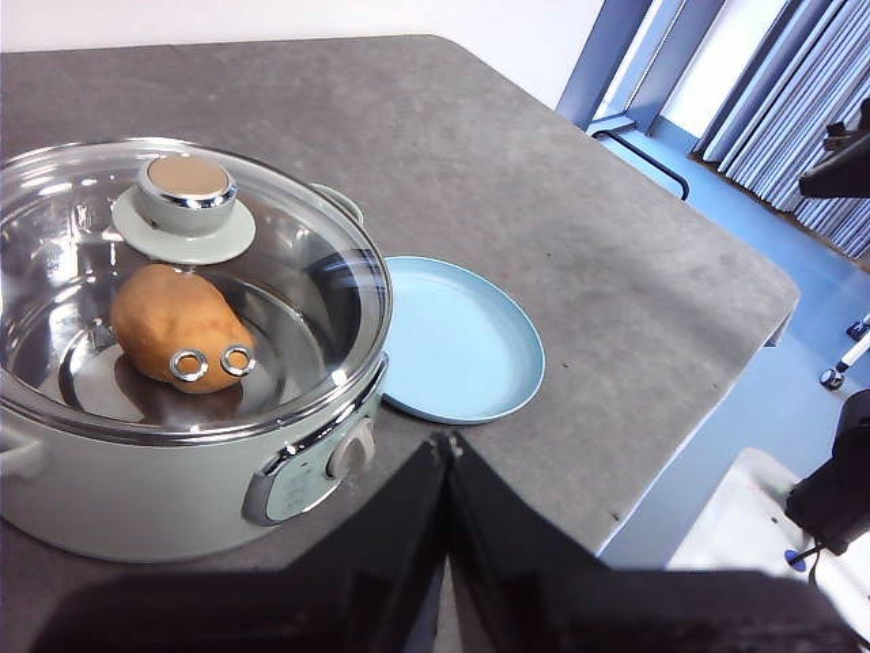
Q: In an unaltered print of this photo, which half, right or left, should you tell a friend to check for the lid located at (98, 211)?
A: left
Q: If the camera were rotated 180 degrees about its viewing axis, would the lid appear to the left of the gripper?
A: no
Q: If a crop mistakenly cut the tan potato out of the photo, which half was removed, left or right?
A: left
Q: In a right-to-left scan of the image, is the tan potato met after or before the midpoint?
A: after
